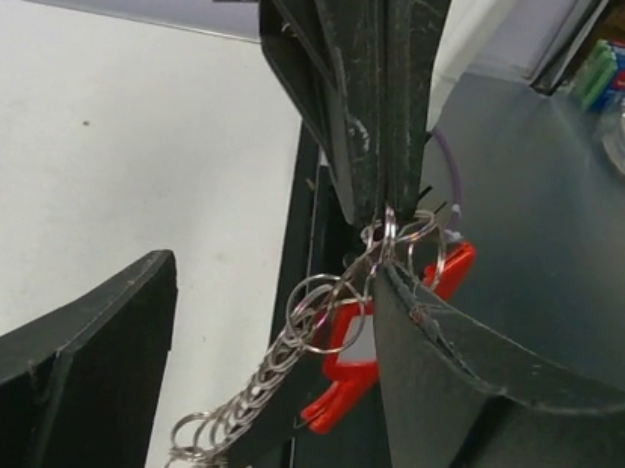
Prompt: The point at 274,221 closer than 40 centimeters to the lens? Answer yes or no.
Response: No

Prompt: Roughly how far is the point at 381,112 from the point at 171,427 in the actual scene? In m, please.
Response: About 0.406 meters apart.

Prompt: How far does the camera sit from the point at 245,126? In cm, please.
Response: Looks like 68.0 centimeters.

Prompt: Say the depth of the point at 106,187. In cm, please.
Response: 59.6 centimeters, roughly.

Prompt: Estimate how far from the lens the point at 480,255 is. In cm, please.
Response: 63.3 centimeters.

